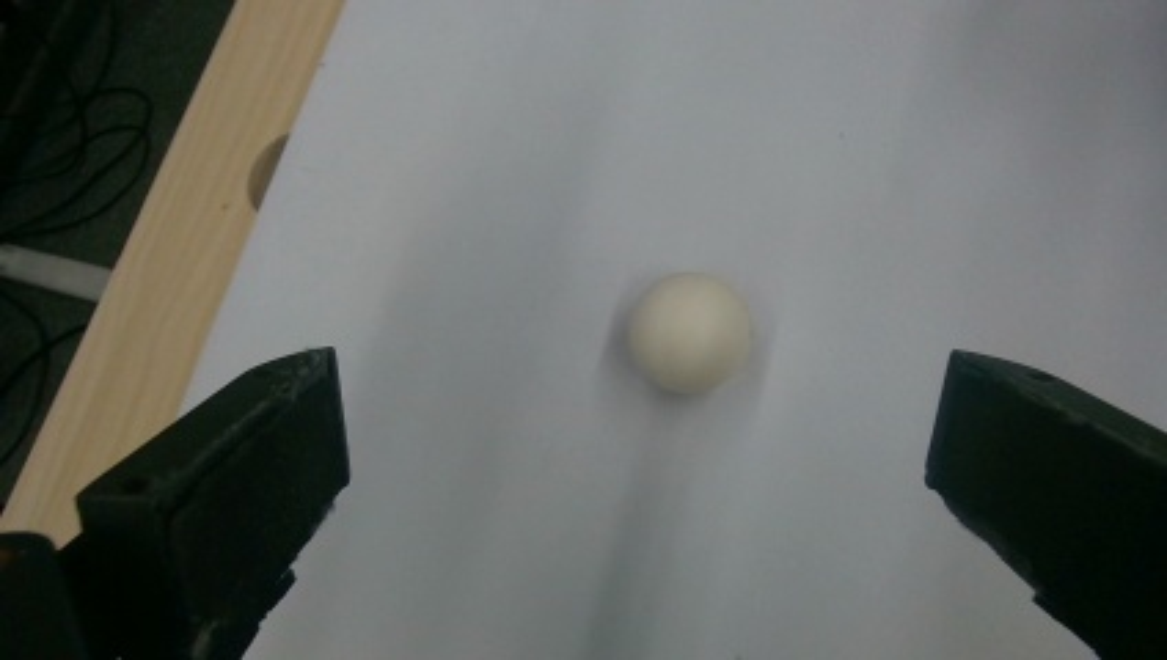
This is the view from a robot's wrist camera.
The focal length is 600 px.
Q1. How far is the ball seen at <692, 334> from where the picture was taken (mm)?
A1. Close to 183 mm.

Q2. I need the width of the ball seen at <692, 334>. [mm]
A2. Approximately 39 mm.

